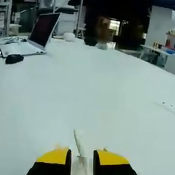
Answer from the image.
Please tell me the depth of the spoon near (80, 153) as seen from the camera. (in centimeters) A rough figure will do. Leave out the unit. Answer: 21
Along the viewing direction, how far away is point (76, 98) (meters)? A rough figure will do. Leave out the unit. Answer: 0.38
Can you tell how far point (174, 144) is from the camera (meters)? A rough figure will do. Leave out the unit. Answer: 0.25
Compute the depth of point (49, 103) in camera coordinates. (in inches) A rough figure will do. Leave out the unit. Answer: 13
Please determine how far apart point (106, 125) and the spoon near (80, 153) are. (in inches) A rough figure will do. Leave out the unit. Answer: 4
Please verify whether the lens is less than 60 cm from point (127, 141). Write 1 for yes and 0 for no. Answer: 1
